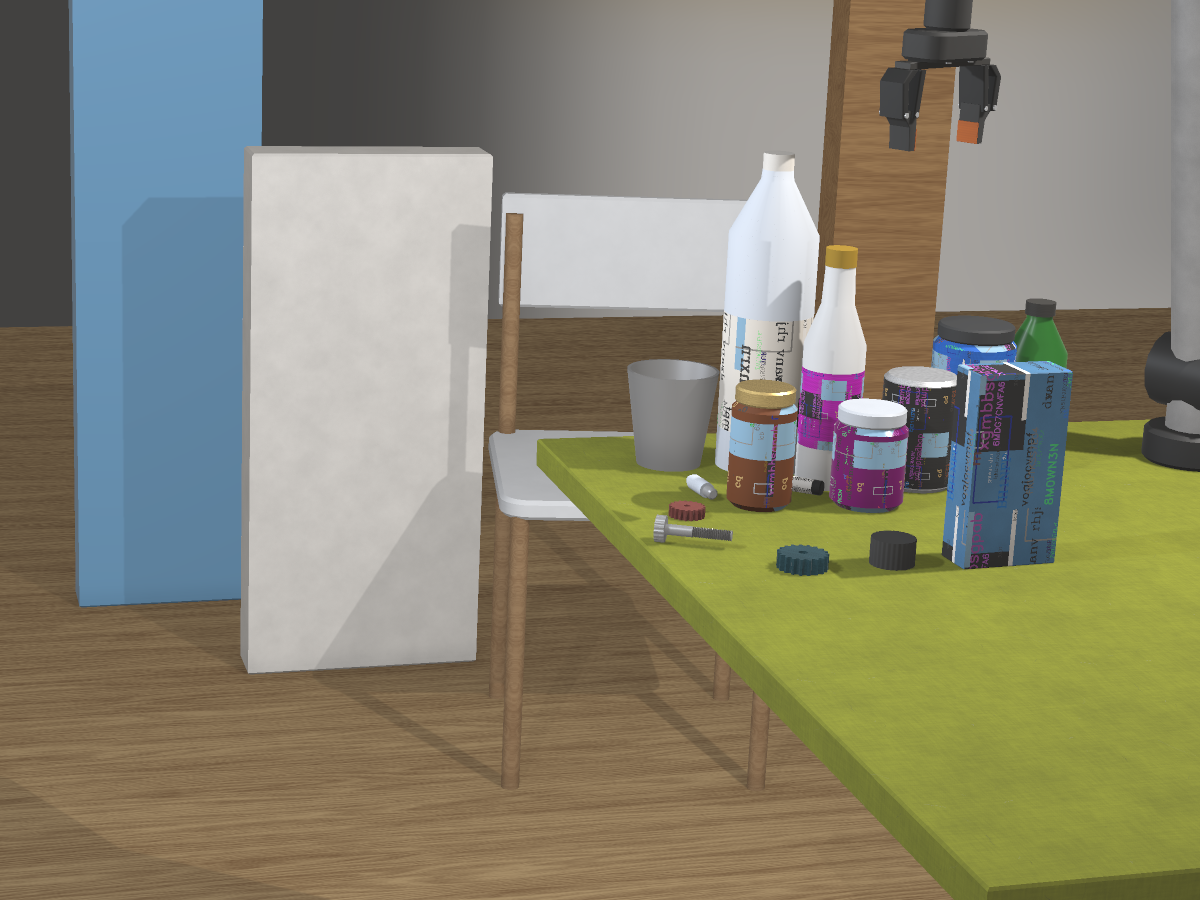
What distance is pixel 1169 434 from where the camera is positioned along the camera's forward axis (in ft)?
8.025

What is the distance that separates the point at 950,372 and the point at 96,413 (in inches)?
91.11

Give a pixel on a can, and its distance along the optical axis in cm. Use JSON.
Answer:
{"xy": [925, 423], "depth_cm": 229.6}

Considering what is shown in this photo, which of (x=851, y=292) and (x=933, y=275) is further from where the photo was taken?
(x=933, y=275)

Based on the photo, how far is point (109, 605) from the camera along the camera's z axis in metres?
4.393

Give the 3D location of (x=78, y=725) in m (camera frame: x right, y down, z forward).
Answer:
(-0.831, 0.439, 3.837)

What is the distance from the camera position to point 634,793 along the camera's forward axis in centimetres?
367.5

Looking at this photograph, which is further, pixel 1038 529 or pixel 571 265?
pixel 571 265

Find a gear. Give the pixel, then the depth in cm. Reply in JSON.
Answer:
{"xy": [802, 560], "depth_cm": 204.8}

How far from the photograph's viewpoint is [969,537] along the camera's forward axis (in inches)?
81.99

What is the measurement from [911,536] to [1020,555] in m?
0.099

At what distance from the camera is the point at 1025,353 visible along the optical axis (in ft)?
7.840

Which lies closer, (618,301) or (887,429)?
(887,429)

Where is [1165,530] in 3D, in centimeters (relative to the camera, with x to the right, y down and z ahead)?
(52.5, 7.5, 223.4)

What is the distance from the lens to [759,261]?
2.297m

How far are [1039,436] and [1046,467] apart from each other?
30 millimetres

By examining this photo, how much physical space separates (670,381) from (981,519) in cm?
37.3

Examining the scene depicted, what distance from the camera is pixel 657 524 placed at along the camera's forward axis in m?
2.116

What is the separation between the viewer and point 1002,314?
7.345 meters
